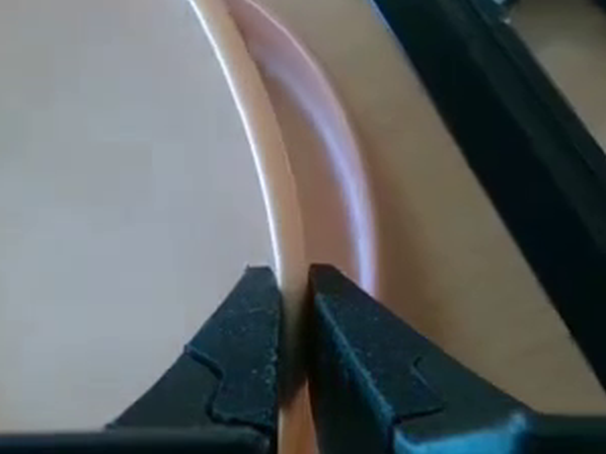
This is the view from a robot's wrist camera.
Question: Where along the depth axis is the spot at [98, 92], counting from the camera (cm)? Roughly is fine. Say it as you would aloud.
Answer: Thirteen centimetres.

Question: Give an estimate of the distance between the spot at [98, 92] and the spot at [13, 55]. (in cm) Roughly is fine. Say it as you would aloud.
Answer: Three centimetres.

Question: Depth check: which is nearer the camera, the spot at [106, 335] or the spot at [288, 35]?
Answer: The spot at [106, 335].

Question: In terms of distance to the camera, which is greater: the spot at [13, 55] or the spot at [580, 315]?
Answer: The spot at [13, 55].

Question: Tell me if the spot at [467, 199] is nearer to the camera than 9 centimetres.
Answer: No.

Question: Guess how far the spot at [55, 69] is from the lens. (in cm) Roughly is fine. Say it as you would aloud.
Answer: Fourteen centimetres.

Question: Checking: how far is the spot at [55, 69] from the spot at [580, 315] (cm)? Roughly is fine. Say it as you would aloud.
Answer: Eleven centimetres.

